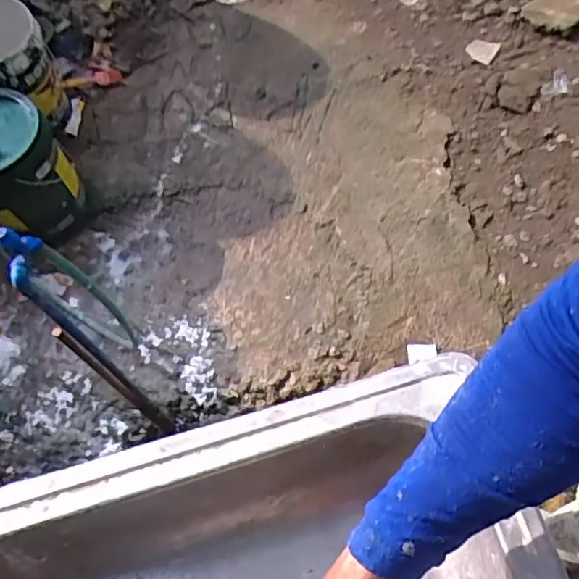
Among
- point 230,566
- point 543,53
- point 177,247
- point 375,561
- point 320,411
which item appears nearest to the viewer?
point 375,561

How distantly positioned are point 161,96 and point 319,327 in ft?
2.934

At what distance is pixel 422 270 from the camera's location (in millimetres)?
1662

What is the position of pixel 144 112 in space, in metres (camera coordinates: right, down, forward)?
(-0.412, -0.514, 1.897)

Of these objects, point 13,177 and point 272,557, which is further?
point 13,177

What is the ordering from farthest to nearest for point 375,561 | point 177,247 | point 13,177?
point 177,247 → point 13,177 → point 375,561

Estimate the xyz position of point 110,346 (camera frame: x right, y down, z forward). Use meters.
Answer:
(-0.460, 0.161, 1.631)

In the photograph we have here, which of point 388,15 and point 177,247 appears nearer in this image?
point 177,247

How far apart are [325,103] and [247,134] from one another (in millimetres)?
266

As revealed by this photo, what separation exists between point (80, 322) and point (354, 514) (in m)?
1.214

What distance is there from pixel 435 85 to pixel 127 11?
39.63 inches

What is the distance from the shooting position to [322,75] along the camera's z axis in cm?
197.0

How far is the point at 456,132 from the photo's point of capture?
1900mm

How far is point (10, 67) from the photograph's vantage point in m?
1.635

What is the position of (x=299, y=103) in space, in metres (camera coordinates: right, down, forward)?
(0.047, -0.584, 1.949)

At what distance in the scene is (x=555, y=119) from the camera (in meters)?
1.841

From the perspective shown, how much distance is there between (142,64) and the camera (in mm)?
1981

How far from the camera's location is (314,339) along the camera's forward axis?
1.556m

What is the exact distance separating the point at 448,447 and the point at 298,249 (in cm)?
136.1

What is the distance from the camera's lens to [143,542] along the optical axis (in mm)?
661

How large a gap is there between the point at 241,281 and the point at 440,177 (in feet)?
2.238

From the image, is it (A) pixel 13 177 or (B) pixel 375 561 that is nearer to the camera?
(B) pixel 375 561

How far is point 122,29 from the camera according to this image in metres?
2.022
